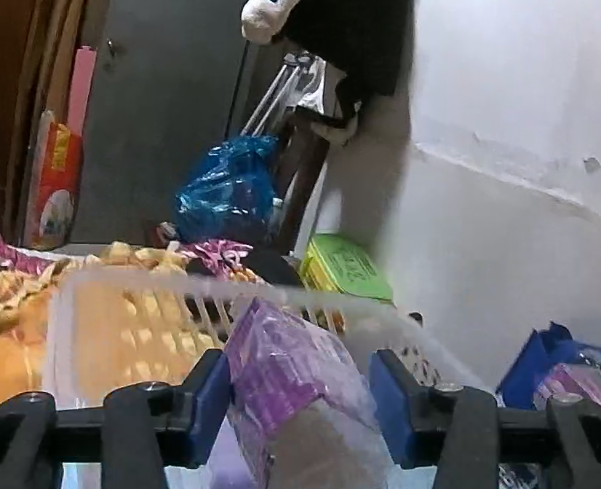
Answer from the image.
<question>Compared with the spot at (598, 353), is the spot at (193, 305) farther from the camera?</question>
<answer>no</answer>
<question>I need to know which of the spot at (70, 347) and the spot at (60, 260) is farther from the camera.</question>
<answer>The spot at (60, 260) is further.</answer>
<question>Tell me if the spot at (41, 9) is beyond 0.84 metres from the camera.</question>
<answer>yes</answer>
<question>I need the actual distance from the spot at (60, 260) to the spot at (395, 134), not the on-screen one. Report lengths in meters.</question>
<answer>Roughly 0.92 metres.</answer>
<question>Which sits closer to the camera, the spot at (395, 134) or the spot at (88, 9), in this frame?</question>
<answer>The spot at (395, 134) is closest.</answer>
